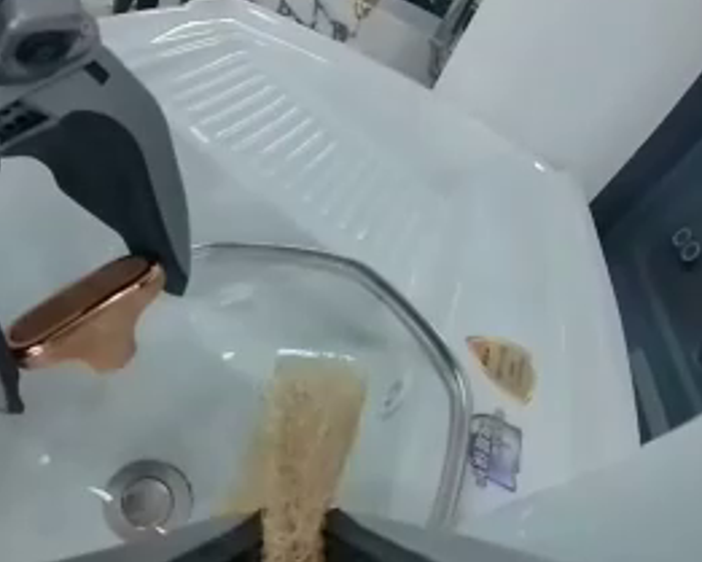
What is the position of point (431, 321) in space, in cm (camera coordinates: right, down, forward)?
(4.7, 2.3, 23.5)

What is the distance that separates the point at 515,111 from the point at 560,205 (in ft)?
0.489

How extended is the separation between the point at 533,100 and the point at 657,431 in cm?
37.3

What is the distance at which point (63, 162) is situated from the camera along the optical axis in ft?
0.547

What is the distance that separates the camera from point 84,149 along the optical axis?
156mm

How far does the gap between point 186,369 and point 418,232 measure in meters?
0.228

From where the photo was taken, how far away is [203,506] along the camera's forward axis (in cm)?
24.7

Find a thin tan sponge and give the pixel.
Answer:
(302, 498)

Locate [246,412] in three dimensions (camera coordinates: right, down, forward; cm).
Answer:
(-8.0, 10.2, 29.4)

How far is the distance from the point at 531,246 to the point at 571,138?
226mm

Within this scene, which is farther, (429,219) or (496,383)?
(429,219)

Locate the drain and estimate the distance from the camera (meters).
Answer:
(146, 498), 0.236 meters

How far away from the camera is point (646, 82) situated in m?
0.383

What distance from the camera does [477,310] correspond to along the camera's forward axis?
0.248 metres

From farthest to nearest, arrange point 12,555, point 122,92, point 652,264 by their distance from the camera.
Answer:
1. point 652,264
2. point 12,555
3. point 122,92

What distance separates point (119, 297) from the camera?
0.149m

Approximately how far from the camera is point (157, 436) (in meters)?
0.262

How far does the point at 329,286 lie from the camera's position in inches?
13.59

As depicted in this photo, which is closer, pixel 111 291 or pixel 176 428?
pixel 111 291
